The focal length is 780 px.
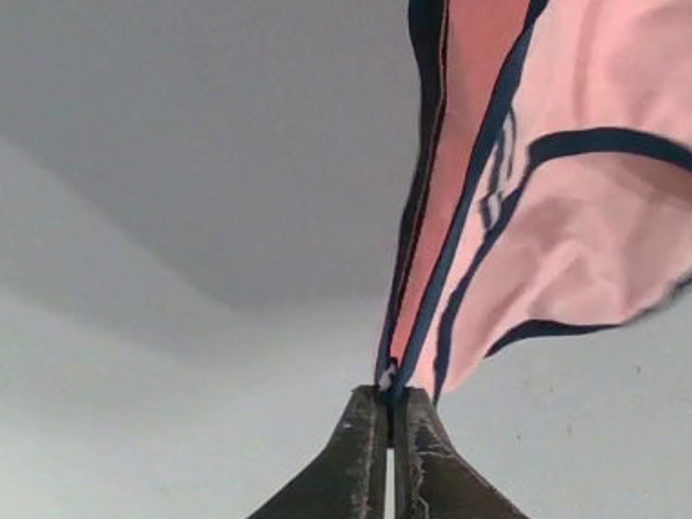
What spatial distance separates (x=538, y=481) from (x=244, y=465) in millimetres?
113

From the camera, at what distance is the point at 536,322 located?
28.9 cm

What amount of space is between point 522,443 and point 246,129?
15.6cm

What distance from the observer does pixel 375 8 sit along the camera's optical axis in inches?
11.14

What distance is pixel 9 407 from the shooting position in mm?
292

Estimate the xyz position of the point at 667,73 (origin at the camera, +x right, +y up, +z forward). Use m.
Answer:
(0.119, 0.068, 0.283)

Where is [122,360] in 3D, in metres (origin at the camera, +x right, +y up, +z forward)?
(-0.081, -0.037, 0.291)

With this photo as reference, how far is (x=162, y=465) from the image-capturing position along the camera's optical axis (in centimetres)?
29.3

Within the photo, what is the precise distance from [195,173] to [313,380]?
8.6cm

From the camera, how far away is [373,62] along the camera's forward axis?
284mm

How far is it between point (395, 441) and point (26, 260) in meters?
0.215

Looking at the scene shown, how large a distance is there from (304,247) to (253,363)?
0.154 ft

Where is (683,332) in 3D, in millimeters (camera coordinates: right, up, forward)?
(130, -28, 291)

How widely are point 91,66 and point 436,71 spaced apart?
0.121m

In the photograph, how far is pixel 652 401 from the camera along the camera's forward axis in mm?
293

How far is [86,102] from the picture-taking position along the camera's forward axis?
28.5 centimetres

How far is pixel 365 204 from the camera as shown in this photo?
0.287 m

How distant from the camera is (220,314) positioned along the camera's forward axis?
0.290 m
